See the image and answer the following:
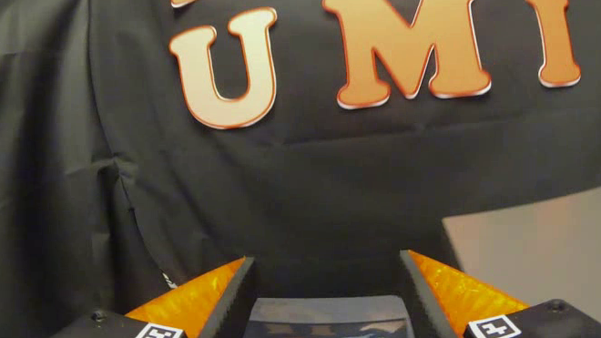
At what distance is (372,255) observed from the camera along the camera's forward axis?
0.800m

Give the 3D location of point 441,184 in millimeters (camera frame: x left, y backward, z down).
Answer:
(-354, -685, 53)

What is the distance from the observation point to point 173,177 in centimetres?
87.3

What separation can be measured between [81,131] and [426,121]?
36.67 inches

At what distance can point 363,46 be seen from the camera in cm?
60.8

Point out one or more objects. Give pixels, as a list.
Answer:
- pale tabletop [583, 249]

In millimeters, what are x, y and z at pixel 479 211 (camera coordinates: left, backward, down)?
(-478, -684, 149)

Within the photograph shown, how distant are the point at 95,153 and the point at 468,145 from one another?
3.325 feet

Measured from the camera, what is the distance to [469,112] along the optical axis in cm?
60.5

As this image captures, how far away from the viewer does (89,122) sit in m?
0.683

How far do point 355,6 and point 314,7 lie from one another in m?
0.100

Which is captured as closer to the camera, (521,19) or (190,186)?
(521,19)

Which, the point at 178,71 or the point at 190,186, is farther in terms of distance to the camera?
the point at 190,186

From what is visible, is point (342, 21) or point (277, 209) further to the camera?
point (277, 209)

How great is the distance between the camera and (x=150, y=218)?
836mm

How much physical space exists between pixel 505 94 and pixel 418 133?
10.17 inches

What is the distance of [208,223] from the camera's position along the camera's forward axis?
905 mm

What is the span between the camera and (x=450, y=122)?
626mm
